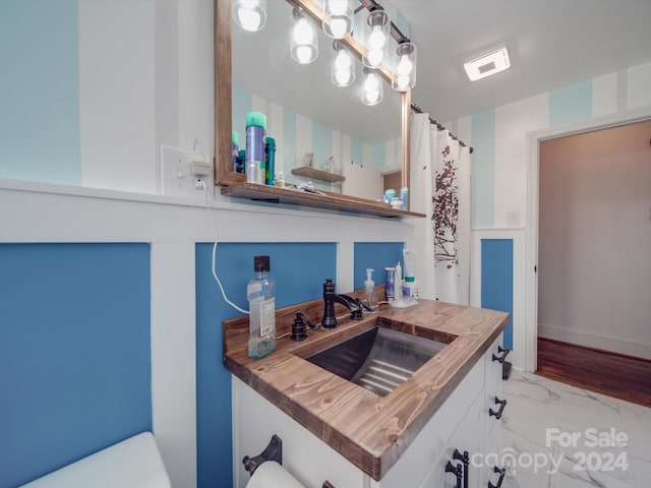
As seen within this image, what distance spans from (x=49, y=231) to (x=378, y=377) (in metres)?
0.93

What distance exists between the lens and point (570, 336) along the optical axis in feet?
8.34

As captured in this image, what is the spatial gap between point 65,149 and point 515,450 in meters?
2.10

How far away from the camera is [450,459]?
1.89 ft

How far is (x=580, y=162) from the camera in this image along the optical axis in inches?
98.7

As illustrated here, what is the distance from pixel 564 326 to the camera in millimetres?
2590

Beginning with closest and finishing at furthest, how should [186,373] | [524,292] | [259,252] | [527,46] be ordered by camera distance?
[186,373], [259,252], [527,46], [524,292]

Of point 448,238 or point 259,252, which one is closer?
point 259,252

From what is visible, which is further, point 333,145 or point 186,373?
point 333,145

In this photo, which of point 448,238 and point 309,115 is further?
point 448,238

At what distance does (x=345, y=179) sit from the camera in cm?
108

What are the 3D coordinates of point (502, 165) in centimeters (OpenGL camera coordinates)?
(155, 69, -213)

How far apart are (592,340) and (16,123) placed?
394 cm

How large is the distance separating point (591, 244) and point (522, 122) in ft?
4.90

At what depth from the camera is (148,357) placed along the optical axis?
542mm

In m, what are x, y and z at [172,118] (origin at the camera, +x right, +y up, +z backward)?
(-0.37, 0.30, -0.59)

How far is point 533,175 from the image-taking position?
2006 mm

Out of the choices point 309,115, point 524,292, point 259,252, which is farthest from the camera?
point 524,292

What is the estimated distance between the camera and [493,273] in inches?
86.1

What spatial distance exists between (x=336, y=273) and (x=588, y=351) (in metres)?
3.03

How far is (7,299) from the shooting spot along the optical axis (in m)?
0.41

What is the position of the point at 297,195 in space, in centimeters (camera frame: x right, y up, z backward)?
(-8, 14, -70)

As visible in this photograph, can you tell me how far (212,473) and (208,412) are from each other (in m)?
0.16
